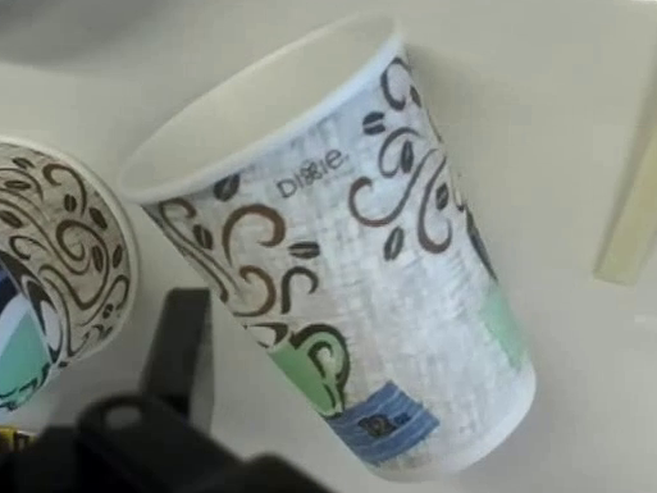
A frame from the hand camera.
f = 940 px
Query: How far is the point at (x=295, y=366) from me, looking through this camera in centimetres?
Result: Looks like 25.4 cm.
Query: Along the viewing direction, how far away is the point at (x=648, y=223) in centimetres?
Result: Approximately 28.4 cm.
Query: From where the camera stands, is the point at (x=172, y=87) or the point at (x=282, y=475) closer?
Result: The point at (x=282, y=475).
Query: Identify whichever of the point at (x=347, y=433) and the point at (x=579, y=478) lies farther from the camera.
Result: the point at (x=579, y=478)
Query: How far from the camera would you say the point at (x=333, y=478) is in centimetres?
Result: Its depth is about 34.2 cm.
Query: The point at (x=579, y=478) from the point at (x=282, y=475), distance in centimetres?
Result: Roughly 24.9 cm.
